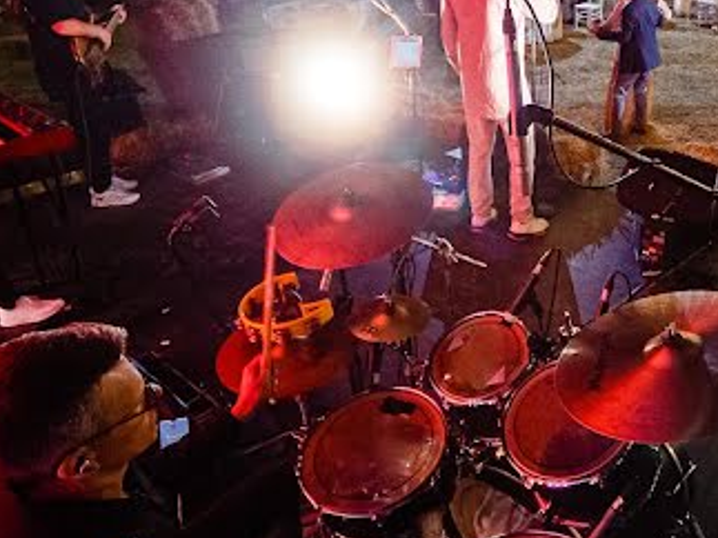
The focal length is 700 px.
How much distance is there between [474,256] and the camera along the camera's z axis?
20.6 feet

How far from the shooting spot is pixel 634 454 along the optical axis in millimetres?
2928

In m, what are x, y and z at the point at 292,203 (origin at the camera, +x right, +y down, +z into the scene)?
(-0.26, -0.32, 3.66)

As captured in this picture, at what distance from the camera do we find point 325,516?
3.17m

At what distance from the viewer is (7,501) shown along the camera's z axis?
7.41 ft

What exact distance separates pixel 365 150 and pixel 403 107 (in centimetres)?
115

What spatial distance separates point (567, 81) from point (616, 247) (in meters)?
5.46

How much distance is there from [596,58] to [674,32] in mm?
2888

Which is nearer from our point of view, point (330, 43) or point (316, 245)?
point (316, 245)

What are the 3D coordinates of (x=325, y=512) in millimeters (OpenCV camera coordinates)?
(-90, 1012, 3060)

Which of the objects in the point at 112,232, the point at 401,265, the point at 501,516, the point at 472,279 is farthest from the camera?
the point at 112,232

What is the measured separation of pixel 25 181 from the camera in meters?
7.99

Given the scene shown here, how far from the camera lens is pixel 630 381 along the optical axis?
2.32 meters

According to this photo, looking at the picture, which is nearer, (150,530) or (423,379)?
(150,530)

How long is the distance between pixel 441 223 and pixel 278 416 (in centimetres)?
288

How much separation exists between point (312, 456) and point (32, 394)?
140 cm

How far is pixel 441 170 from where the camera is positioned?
8083mm

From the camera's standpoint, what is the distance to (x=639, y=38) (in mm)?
7495

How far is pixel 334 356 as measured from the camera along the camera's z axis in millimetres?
3795

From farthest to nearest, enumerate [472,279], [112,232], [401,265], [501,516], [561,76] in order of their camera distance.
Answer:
[561,76] → [112,232] → [472,279] → [401,265] → [501,516]

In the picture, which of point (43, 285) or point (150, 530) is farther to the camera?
point (43, 285)

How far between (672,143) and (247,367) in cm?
615

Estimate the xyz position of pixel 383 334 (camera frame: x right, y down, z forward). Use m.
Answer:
(0.17, 0.33, 3.69)
